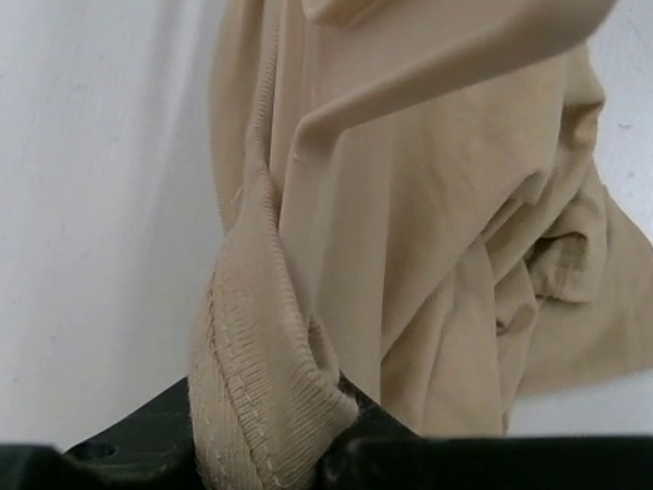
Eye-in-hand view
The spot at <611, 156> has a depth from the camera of 289 mm.
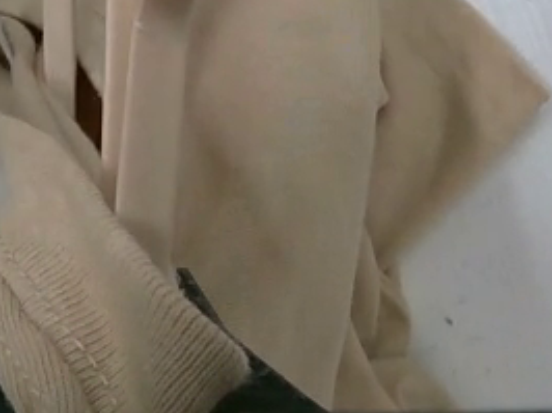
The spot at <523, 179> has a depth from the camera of 279 mm.
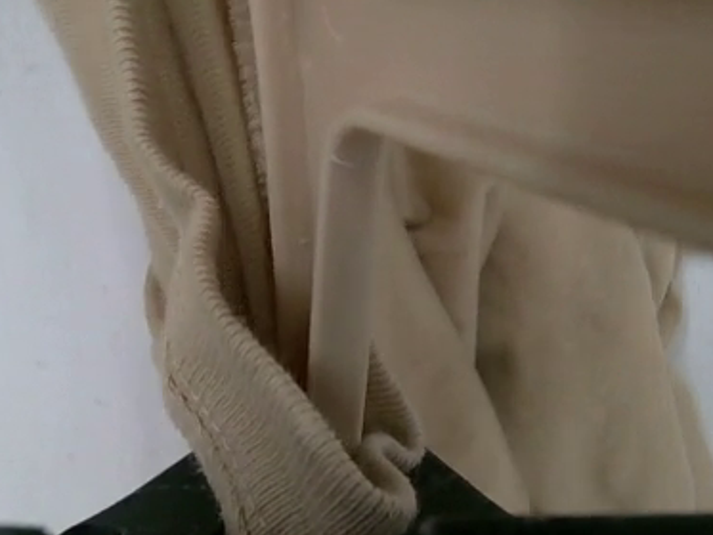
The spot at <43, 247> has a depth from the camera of 327 mm.
